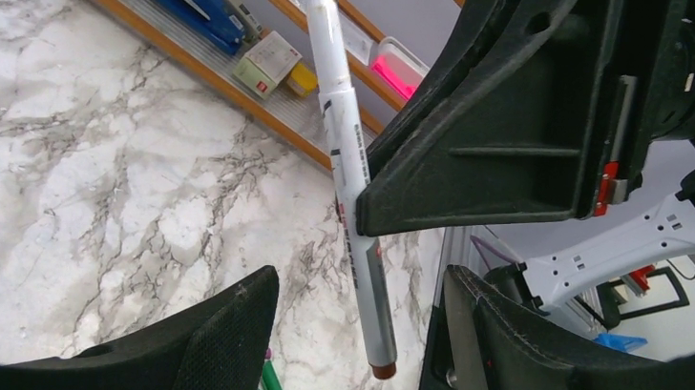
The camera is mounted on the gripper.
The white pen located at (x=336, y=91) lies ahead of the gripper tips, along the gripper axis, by 1.5 cm.
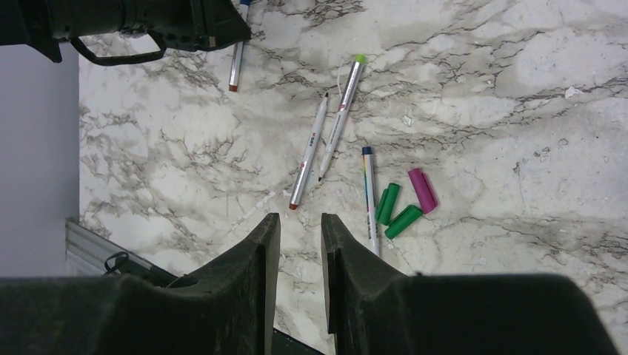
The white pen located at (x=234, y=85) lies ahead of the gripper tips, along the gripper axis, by 26.4 cm.
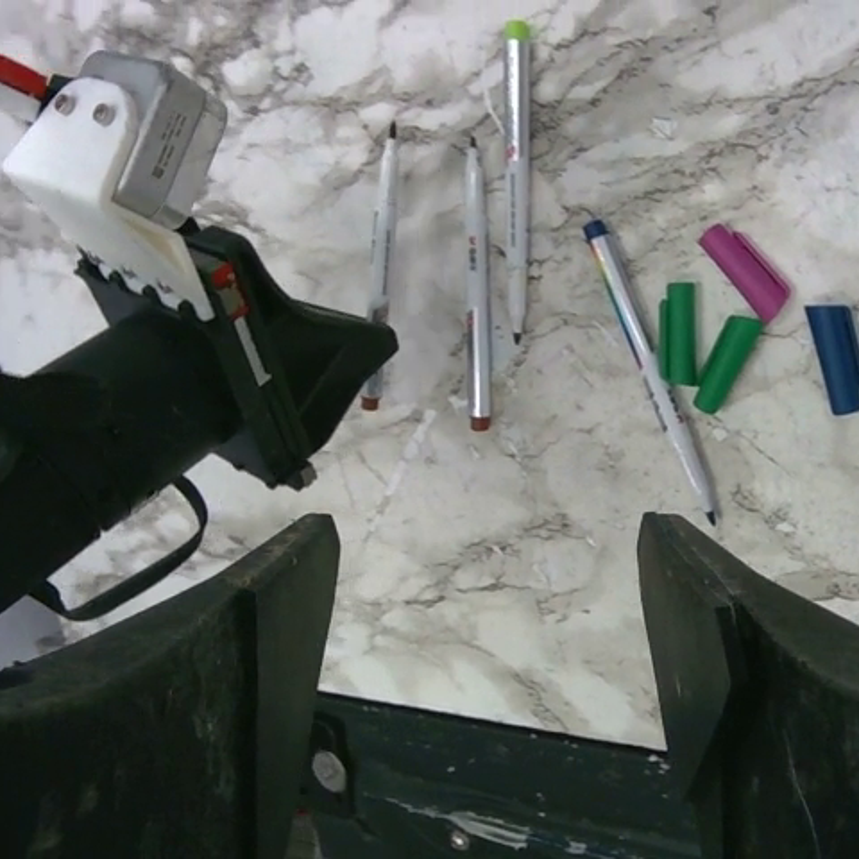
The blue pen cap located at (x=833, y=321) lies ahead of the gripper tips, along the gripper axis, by 12.6 cm.
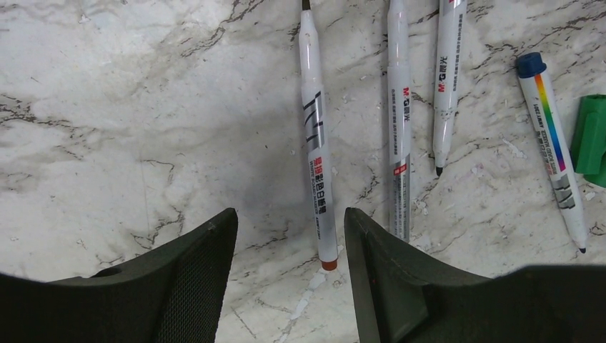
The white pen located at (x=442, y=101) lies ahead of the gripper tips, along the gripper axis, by 3.3 cm.
